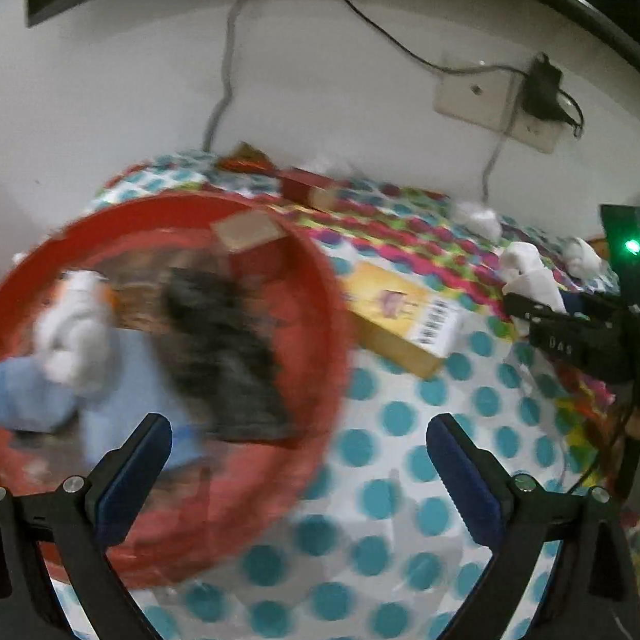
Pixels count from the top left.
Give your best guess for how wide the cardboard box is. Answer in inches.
1.7
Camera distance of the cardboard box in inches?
8.9
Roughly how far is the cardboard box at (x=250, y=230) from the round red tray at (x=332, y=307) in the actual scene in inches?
3.5
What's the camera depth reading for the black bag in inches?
6.8
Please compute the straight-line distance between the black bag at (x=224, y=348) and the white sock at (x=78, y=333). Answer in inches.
3.2
